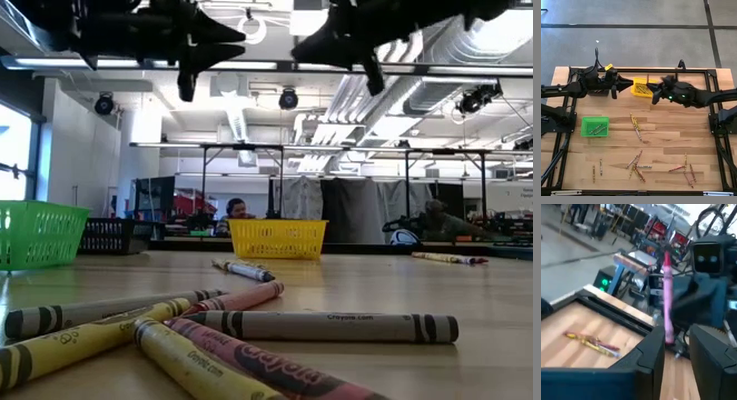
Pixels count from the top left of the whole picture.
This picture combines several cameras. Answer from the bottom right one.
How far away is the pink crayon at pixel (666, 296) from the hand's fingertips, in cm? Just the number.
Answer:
6.9
